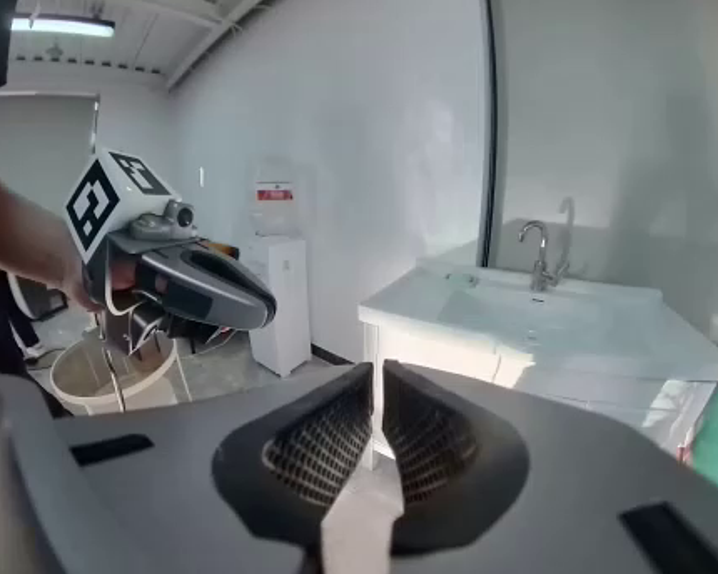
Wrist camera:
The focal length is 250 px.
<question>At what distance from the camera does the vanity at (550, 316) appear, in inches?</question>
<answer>roughly 27.8 in</answer>
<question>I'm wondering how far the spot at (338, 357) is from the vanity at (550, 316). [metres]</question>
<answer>roughly 1.183 m</answer>
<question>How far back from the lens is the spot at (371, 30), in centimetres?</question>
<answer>roughly 84.3 cm</answer>
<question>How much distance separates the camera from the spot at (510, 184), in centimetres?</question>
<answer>roughly 87.9 cm</answer>
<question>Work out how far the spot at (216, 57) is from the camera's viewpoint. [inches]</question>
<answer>roughly 65.7 in</answer>
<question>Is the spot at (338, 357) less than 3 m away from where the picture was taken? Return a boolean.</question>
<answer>true</answer>
